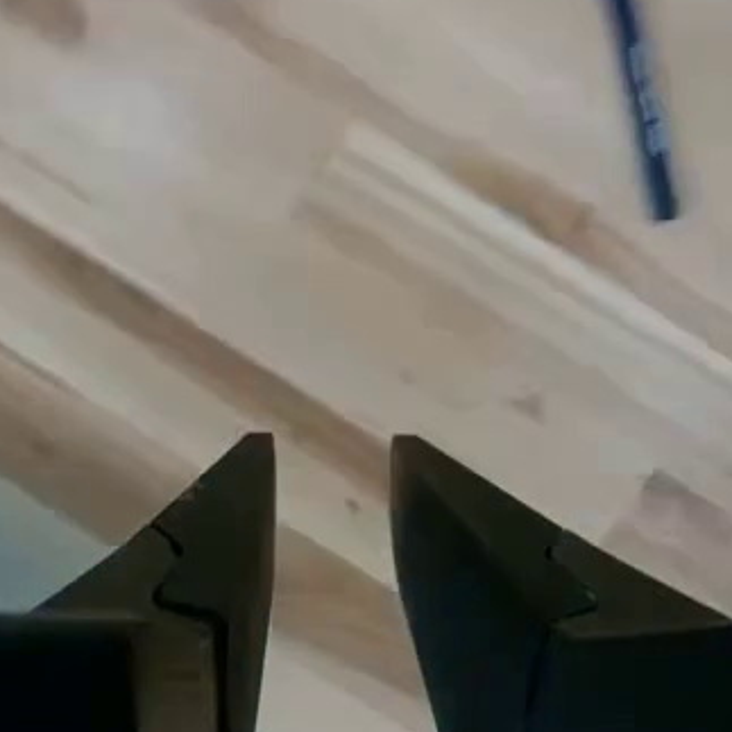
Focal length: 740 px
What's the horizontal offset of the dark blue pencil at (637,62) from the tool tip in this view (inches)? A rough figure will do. Right by 4 inches.
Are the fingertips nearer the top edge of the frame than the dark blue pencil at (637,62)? No.
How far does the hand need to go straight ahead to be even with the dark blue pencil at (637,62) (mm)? 157 millimetres.
